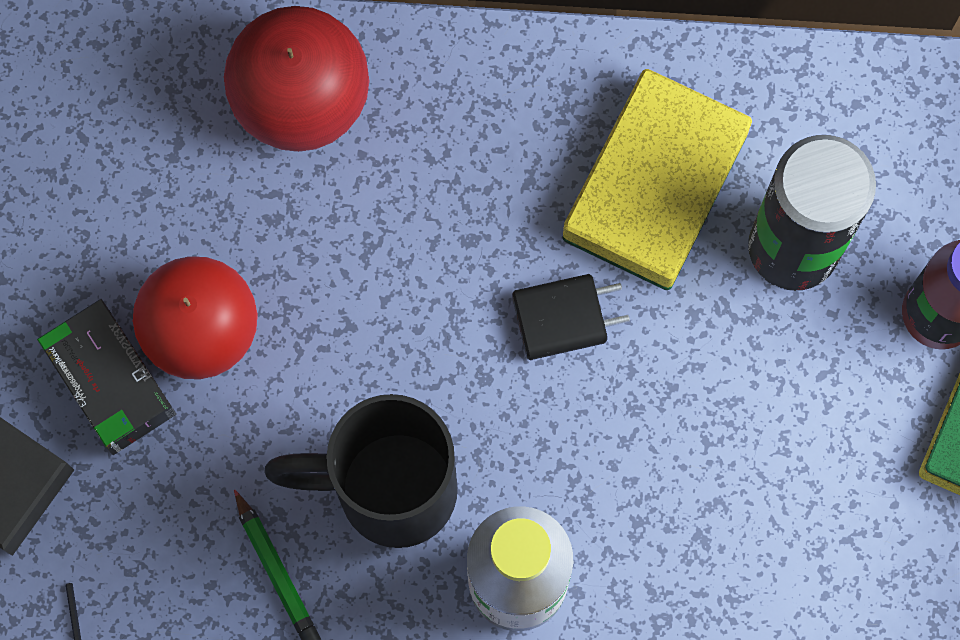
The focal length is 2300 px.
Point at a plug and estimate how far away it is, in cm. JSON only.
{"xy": [562, 316], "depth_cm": 130.2}
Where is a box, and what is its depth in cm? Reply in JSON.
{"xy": [106, 377], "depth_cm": 128.4}
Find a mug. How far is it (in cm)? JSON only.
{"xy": [382, 470], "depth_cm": 129.3}
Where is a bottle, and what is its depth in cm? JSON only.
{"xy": [519, 568], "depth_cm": 114.3}
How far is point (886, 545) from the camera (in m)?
1.286
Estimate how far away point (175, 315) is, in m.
1.254
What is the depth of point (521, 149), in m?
1.340
